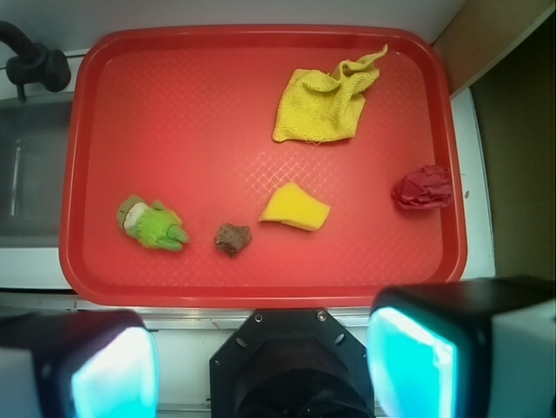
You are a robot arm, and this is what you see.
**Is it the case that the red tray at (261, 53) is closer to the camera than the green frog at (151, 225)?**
no

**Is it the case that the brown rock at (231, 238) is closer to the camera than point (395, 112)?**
yes

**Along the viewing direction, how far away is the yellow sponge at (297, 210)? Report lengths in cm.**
26.6 centimetres

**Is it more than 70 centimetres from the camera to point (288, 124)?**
no

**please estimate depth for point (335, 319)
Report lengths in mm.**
264 millimetres

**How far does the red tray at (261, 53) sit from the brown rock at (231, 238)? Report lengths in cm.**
21.0 centimetres

